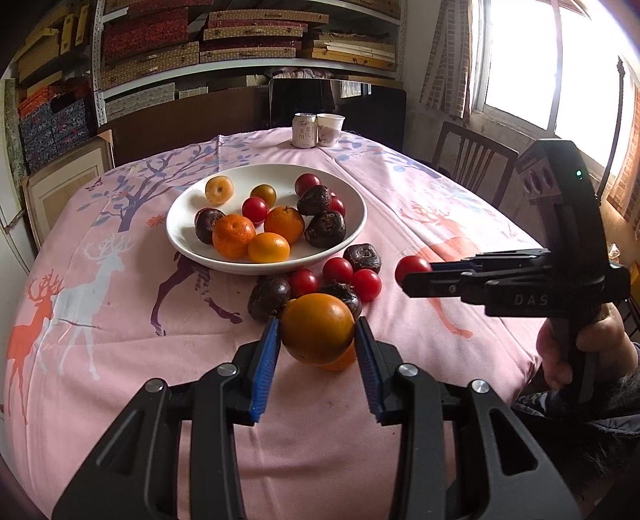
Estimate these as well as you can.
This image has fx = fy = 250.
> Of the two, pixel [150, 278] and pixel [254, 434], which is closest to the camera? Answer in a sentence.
That would be pixel [254, 434].
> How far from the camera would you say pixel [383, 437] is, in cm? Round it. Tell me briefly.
Looks like 13 centimetres.
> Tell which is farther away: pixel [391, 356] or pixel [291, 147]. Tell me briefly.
Pixel [291, 147], I'd say.
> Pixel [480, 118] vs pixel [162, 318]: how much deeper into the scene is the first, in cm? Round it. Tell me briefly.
Approximately 86 centimetres.
